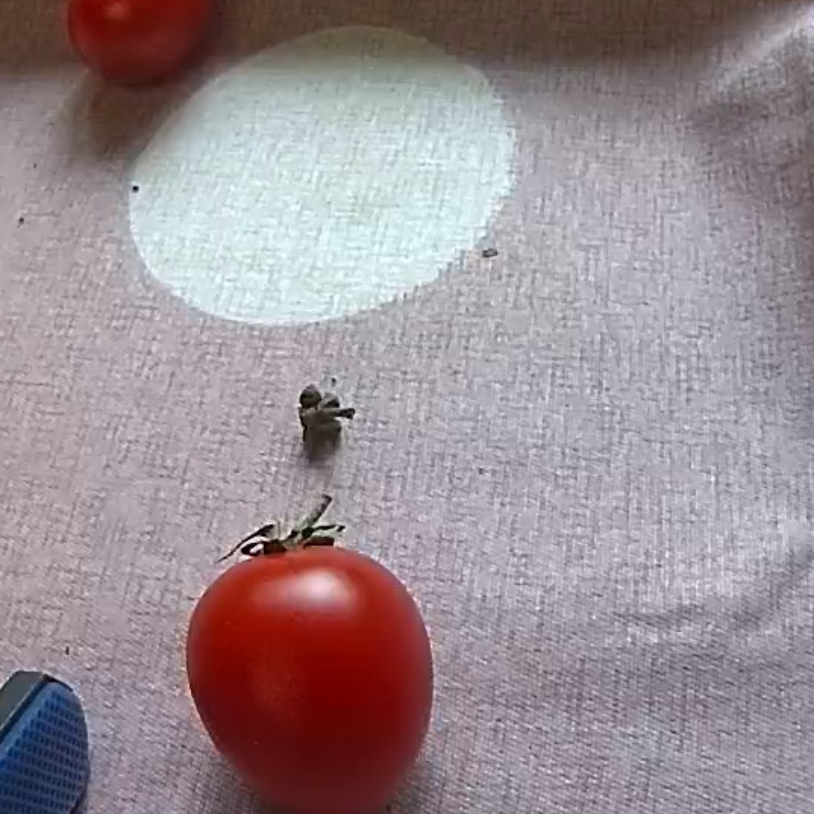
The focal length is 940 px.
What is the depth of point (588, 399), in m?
0.13
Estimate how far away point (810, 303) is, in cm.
13.4
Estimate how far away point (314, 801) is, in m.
0.09
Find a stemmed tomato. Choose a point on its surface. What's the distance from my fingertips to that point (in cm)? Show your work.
Where the fingertips would meet: pixel (496, 671), depth ≈ 12.9 cm
Stemmed tomato: pixel (311, 682), depth ≈ 9.0 cm
Ahead = object depth − fingertip depth = 9.0 − 12.9 = -3.9 cm
Right of the fingertips ≈ -1.9 cm
Down from the fingertips ≈ -0.9 cm
Straight-line distance = √(ahead² + right² + down²) = √((-3.9)² + (-1.9)² + (-0.9)²) = 4.4 cm
